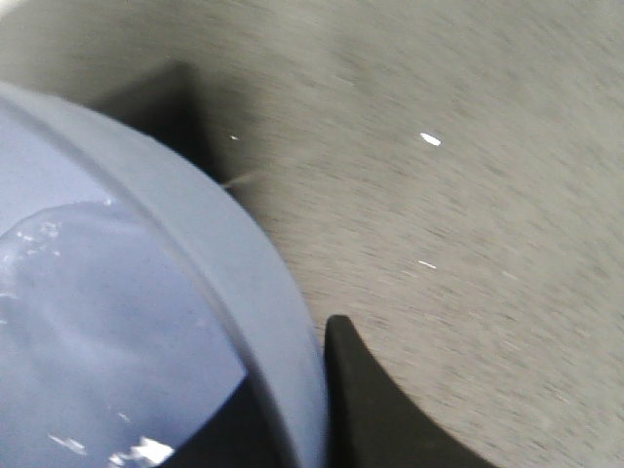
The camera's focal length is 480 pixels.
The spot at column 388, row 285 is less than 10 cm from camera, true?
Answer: No
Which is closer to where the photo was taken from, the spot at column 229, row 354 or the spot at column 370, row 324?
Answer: The spot at column 229, row 354
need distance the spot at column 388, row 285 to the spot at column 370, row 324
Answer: 2.5 cm
